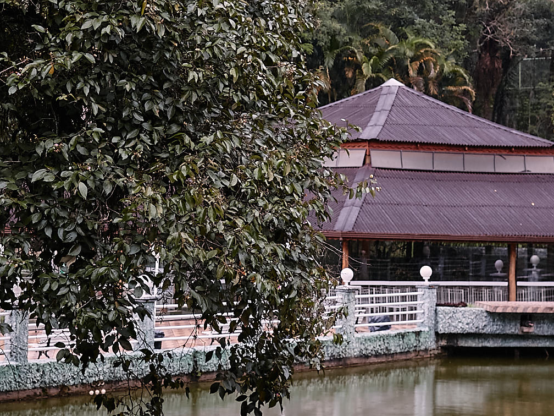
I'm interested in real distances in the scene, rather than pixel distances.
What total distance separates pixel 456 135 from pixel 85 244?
61.6 feet

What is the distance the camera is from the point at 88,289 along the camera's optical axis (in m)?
6.52

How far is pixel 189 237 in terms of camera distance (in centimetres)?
633

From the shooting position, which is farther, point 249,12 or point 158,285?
point 249,12

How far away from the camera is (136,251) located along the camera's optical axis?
6420 mm

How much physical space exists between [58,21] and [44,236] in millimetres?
1352

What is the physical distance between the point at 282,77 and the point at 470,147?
17024 millimetres

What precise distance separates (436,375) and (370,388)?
2062 mm

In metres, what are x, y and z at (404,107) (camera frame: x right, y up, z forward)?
(2.96, 2.33, 25.62)

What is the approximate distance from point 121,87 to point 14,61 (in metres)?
0.95

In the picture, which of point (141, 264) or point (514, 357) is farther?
point (514, 357)

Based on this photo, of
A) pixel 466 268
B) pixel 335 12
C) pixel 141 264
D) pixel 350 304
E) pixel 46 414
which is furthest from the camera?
pixel 335 12

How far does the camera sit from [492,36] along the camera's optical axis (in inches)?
1521

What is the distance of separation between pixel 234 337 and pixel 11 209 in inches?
446

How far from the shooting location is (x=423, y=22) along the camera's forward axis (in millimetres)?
36910

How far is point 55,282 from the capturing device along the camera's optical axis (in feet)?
21.2

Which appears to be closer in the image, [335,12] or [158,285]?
[158,285]

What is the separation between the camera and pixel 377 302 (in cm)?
2127

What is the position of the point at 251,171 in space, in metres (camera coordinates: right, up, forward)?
(-0.17, 0.24, 7.07)

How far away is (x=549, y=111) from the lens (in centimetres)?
3878

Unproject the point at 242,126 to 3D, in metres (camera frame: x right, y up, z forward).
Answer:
(-0.24, 0.56, 7.58)

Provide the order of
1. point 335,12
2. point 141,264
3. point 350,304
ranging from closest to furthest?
point 141,264 → point 350,304 → point 335,12

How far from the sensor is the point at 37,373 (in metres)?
14.9
